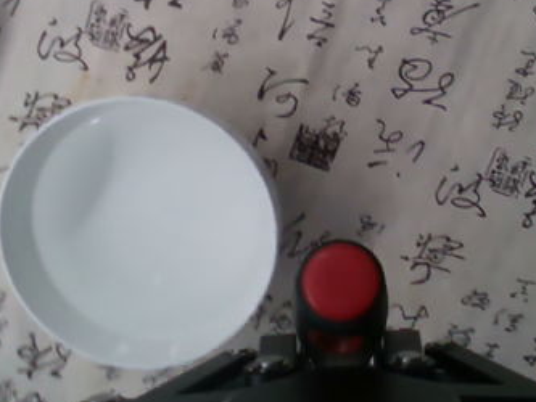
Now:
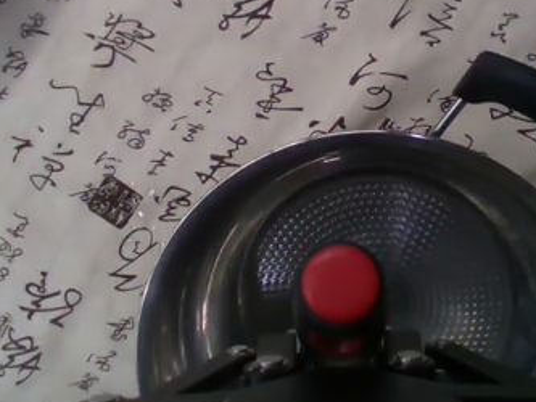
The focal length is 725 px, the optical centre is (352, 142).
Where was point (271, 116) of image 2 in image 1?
out of view
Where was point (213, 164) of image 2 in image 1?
out of view
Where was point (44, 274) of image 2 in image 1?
out of view
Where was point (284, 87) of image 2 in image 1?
out of view
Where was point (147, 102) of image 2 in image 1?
[468, 305]
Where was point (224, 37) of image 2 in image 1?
[529, 233]
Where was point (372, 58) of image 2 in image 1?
out of view
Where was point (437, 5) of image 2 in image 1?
out of view
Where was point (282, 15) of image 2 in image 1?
out of view
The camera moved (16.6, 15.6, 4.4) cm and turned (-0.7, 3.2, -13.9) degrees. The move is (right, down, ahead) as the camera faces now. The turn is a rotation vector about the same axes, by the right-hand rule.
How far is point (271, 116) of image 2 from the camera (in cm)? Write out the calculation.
Same point in image 1: out of view, so can't triangulate
Estimated depth ≈ 49.7 cm
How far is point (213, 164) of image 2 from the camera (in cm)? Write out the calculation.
Same point in image 1: out of view, so can't triangulate
Estimated depth ≈ 50.5 cm
